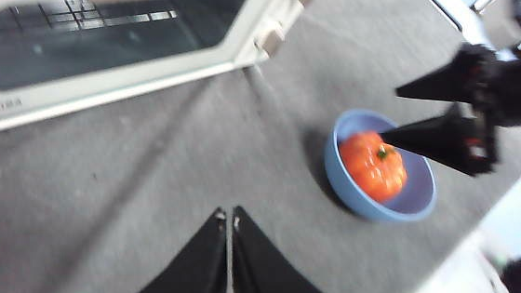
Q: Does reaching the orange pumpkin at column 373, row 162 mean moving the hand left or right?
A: The orange pumpkin at column 373, row 162? right.
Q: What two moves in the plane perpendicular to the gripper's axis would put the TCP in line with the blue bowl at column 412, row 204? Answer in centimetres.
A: In the gripper's frame, pointing the fingers straight at the blue bowl at column 412, row 204 calls for a shift of 20.5 centimetres to the right and 18.6 centimetres down.
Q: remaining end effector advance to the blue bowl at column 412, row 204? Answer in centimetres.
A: The blue bowl at column 412, row 204: 29.9 centimetres.
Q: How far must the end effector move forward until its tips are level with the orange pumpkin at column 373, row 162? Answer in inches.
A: Around 12.0 inches forward.
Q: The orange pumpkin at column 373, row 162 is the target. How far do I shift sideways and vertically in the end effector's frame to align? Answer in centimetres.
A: Shift 15.8 centimetres to the right and 13.6 centimetres down.
